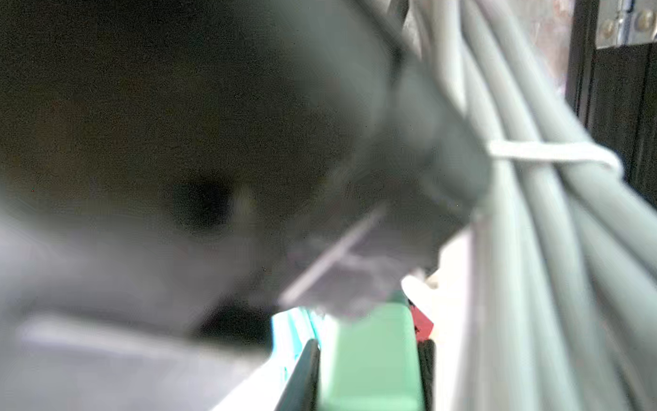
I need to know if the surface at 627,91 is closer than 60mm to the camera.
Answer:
No.
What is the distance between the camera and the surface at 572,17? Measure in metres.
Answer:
About 0.114m.
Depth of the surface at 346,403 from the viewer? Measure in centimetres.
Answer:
Its depth is about 7.5cm.
